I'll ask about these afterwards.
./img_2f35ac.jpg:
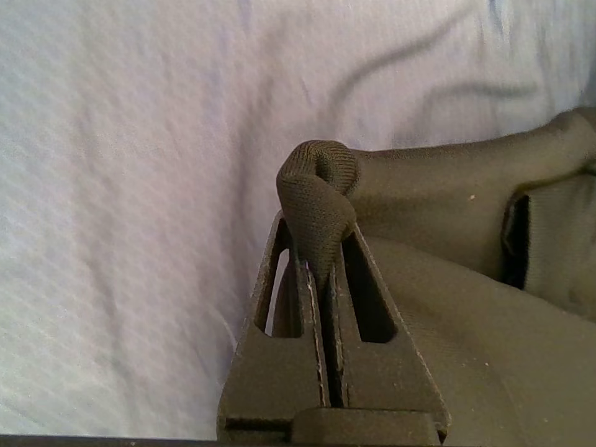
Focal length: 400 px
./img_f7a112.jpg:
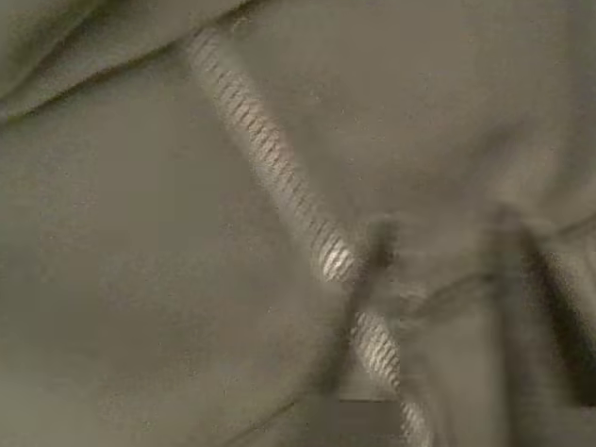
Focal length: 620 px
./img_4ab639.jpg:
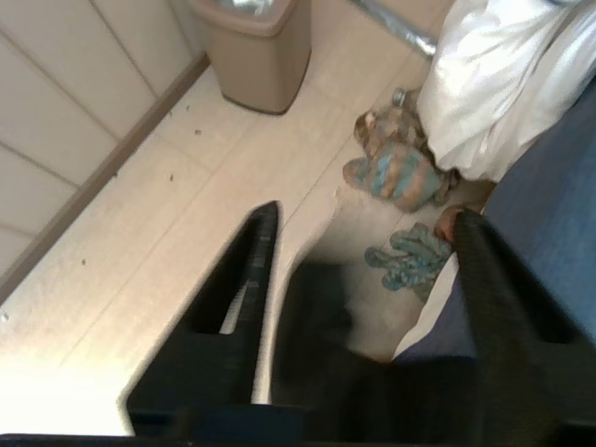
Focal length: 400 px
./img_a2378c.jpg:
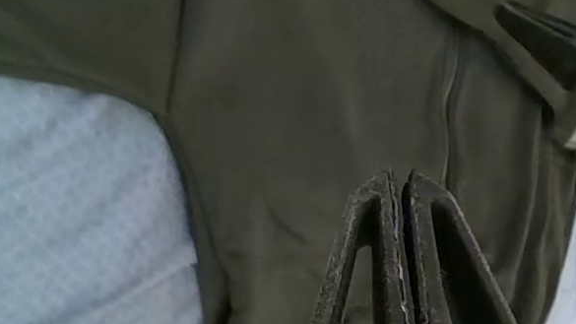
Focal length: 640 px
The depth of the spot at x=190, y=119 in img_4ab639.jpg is 953 mm.
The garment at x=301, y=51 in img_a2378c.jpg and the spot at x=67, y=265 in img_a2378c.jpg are 187 mm apart.
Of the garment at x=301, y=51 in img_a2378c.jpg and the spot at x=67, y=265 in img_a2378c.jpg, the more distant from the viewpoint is the garment at x=301, y=51 in img_a2378c.jpg.
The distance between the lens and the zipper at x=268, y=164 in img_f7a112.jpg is 187 mm.
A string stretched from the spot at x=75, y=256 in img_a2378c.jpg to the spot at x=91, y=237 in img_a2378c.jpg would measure 12 mm.
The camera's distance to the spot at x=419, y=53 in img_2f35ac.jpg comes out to 269 mm.
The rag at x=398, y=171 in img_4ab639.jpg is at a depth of 824 mm.
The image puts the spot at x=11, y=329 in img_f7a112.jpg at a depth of 176 mm.
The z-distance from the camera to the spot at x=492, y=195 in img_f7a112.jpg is 199 mm.
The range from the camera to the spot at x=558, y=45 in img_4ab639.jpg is 455 mm.
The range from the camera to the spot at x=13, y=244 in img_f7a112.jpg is 176 mm.
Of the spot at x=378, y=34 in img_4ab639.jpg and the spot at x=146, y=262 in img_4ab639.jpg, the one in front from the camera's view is the spot at x=146, y=262 in img_4ab639.jpg.
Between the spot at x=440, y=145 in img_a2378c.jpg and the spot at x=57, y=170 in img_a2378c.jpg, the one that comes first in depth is the spot at x=57, y=170 in img_a2378c.jpg.
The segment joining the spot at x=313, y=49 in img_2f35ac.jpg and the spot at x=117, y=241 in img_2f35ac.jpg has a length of 151 mm.
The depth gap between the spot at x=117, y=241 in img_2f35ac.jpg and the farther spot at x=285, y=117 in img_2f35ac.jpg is 37 mm.
